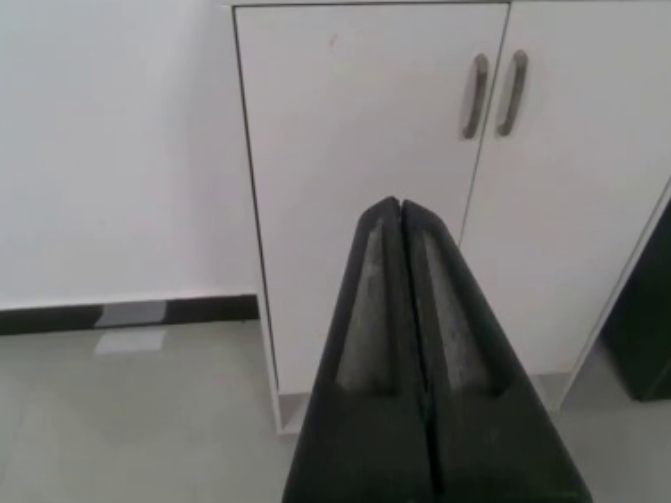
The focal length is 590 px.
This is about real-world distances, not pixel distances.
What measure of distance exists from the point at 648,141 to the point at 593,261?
7.40 inches

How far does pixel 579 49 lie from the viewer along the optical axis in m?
0.53

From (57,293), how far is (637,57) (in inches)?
38.39

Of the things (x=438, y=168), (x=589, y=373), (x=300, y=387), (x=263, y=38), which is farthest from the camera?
(x=589, y=373)

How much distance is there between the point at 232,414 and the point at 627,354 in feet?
2.36

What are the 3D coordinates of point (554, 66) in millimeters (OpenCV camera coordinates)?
(207, -176, 544)

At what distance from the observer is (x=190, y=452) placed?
3.161 feet

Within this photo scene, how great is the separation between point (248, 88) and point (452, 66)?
0.611 feet

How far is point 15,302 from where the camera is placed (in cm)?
106.0

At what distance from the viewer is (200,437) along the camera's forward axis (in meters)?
0.98

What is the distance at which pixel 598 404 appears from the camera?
1.04 metres

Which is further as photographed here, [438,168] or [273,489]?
[273,489]

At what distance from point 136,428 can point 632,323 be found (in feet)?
2.91

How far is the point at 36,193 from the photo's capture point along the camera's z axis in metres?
0.90

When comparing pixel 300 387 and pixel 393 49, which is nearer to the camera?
pixel 393 49

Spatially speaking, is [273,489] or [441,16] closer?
[441,16]

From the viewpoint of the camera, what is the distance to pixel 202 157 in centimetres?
88.5

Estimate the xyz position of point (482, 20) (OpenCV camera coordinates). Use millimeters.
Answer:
(128, -202, 502)

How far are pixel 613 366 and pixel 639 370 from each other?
7.8 cm

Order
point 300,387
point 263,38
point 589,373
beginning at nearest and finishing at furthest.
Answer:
1. point 263,38
2. point 300,387
3. point 589,373

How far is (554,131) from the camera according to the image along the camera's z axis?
0.60m

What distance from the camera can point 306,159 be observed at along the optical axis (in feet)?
1.90

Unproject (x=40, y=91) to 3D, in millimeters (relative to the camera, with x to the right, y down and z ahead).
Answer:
(-396, -214, 783)
